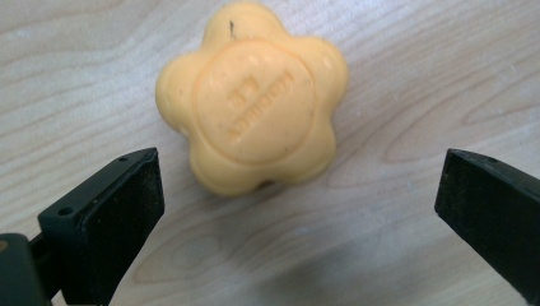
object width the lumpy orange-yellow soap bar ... 5.8 cm.
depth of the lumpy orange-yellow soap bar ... 8.1 cm.
